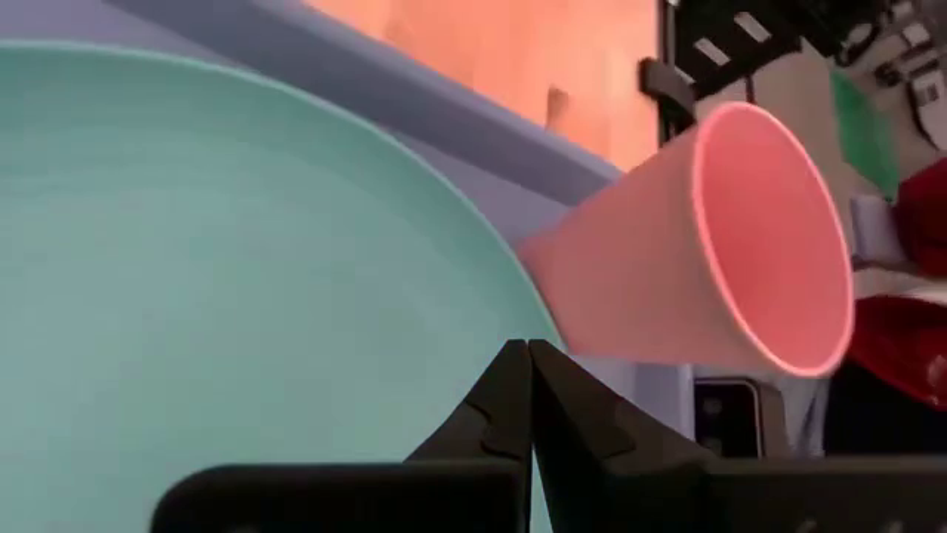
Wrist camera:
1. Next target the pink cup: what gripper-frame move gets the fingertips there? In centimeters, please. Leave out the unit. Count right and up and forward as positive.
(5, 1, 2)
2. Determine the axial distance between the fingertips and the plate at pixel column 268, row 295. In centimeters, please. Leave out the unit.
5
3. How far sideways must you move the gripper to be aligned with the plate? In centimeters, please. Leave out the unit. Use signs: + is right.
-8
